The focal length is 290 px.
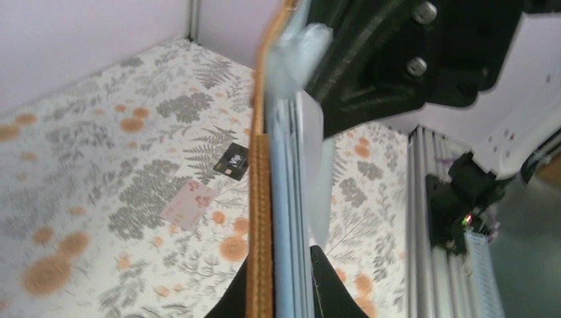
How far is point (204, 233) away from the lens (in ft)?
1.37

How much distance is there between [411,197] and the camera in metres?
0.60

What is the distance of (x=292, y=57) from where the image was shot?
8.8 centimetres

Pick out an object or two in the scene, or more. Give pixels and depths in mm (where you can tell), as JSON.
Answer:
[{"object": "black credit card", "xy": [232, 161], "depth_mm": 533}, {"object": "aluminium rail", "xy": [419, 219], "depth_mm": 559}, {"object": "card holder", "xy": [260, 219]}]

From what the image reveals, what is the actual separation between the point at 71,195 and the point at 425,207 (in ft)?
2.05

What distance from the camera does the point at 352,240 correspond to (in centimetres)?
48.0

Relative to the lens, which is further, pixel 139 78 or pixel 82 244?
pixel 139 78

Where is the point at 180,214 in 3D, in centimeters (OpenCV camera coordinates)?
(-15.2, 8.4, 42.9)

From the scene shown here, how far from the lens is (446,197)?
0.56 meters

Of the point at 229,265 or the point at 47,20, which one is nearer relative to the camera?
the point at 229,265

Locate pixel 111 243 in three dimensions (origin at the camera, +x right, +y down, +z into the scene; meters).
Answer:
(-0.224, 0.112, 0.373)

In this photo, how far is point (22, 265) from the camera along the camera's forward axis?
0.33 m

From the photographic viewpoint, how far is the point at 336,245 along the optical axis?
0.47m

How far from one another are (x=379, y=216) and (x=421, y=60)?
46.4cm

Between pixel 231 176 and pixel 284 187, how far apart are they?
1.459 ft

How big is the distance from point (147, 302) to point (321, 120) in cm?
35.1

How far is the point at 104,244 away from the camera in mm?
369

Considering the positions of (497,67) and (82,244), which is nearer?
(497,67)
